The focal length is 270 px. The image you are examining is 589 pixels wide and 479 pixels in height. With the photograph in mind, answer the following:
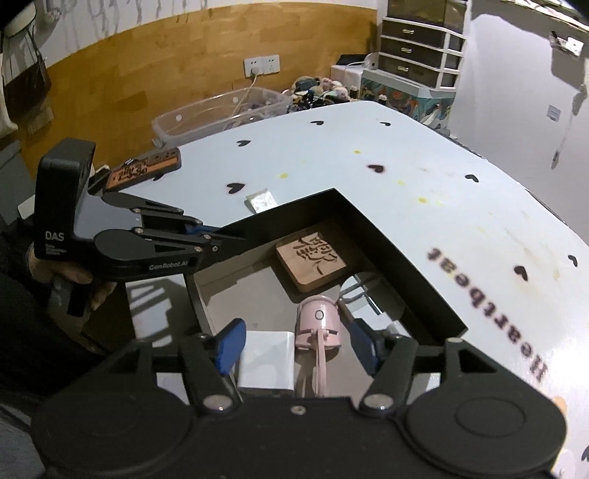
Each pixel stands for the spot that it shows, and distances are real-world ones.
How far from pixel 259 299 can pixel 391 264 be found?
13.5 centimetres

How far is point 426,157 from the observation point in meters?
0.474

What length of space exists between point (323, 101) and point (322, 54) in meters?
0.368

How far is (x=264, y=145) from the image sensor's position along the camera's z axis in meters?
0.499

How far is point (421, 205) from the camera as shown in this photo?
37.7 centimetres

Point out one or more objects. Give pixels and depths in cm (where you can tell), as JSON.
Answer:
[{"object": "white block", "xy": [267, 359], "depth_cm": 20.7}, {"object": "pink fan", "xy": [318, 324], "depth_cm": 23.5}, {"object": "clear plastic bin", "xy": [217, 111]}, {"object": "wooden plaque", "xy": [144, 173], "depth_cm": 43.6}, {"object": "small foil packet", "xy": [261, 201], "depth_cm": 37.4}]

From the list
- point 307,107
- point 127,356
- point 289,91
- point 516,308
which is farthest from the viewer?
point 289,91

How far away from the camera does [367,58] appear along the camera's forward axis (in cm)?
111.3

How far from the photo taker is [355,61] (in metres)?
1.137

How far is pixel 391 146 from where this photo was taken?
0.499m

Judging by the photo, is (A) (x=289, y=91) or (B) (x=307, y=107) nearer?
(B) (x=307, y=107)

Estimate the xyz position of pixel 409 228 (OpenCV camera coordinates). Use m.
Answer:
(0.146, -0.035, 0.345)

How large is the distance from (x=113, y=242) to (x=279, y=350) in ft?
0.496

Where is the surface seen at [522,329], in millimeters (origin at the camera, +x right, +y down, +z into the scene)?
(263, 87, 237)

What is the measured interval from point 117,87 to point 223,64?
0.441 m

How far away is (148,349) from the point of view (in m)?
0.076

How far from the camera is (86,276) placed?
0.159 meters

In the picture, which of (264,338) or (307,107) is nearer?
(264,338)
